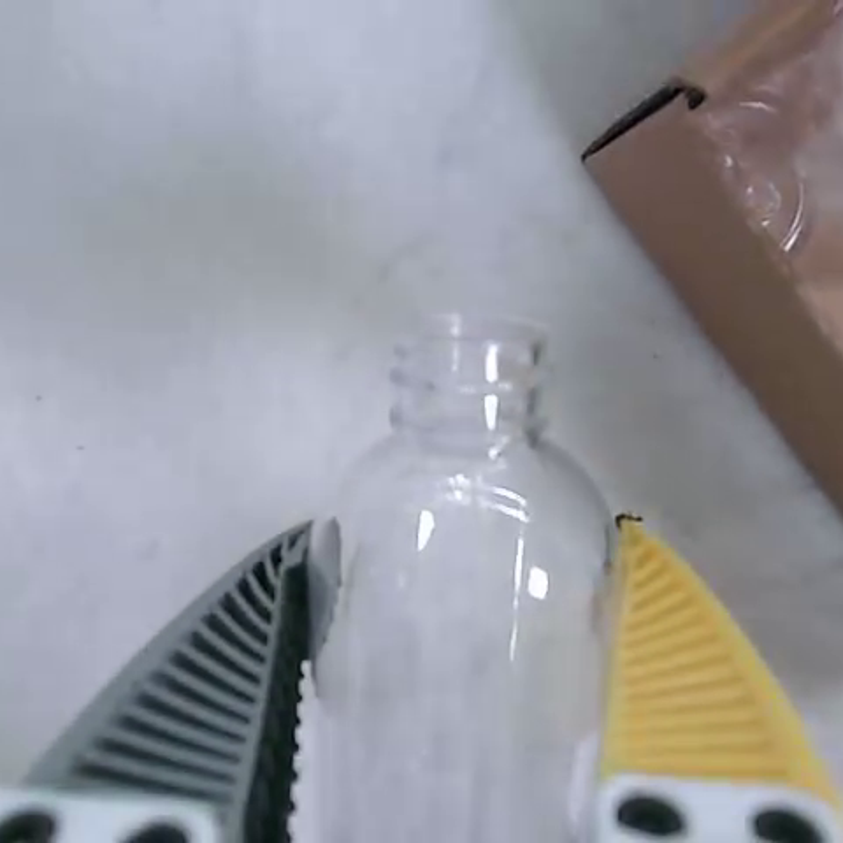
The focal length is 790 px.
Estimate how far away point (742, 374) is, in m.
0.169
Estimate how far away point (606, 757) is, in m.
0.084
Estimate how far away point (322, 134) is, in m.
0.163
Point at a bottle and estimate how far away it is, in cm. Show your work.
Location: (462, 685)
Edge pixels: (342, 577), (602, 586)
Span in pixels = √((602 − 342)² + (586 − 577)²) = 260 px
True span ≈ 3.7 cm
Distance = focal length × true span / span in pixels = 790 × 3.7 / 260 = 11.2 cm
